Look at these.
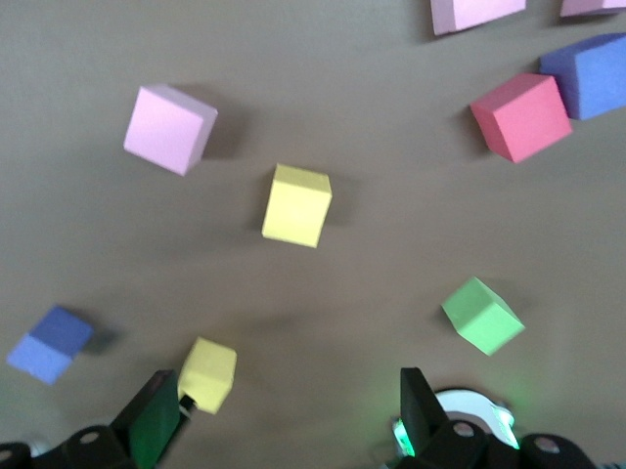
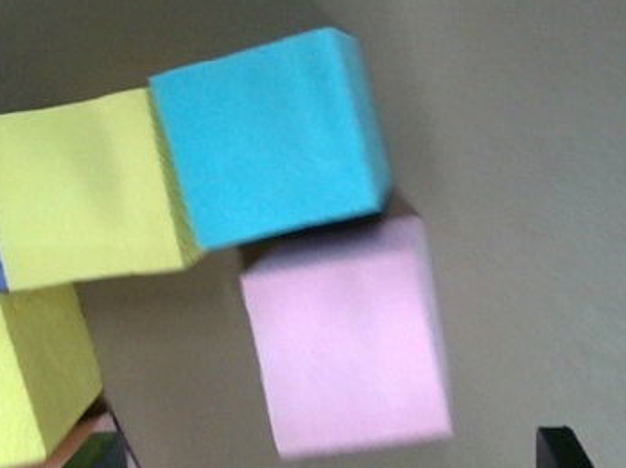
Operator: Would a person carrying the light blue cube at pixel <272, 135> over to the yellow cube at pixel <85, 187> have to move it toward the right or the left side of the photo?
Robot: Left
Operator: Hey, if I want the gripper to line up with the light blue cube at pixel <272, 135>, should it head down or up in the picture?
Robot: Up
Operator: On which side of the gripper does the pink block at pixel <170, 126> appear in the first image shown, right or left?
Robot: Left
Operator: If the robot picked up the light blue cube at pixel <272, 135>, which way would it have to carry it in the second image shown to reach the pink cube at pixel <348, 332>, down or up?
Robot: Down
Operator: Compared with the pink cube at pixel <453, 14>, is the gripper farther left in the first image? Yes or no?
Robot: Yes
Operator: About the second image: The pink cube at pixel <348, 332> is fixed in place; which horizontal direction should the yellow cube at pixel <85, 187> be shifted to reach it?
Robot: Right
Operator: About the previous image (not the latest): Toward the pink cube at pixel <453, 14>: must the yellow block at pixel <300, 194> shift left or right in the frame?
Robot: Right
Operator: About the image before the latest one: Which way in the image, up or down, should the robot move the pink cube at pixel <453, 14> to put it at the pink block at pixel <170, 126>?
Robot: Down
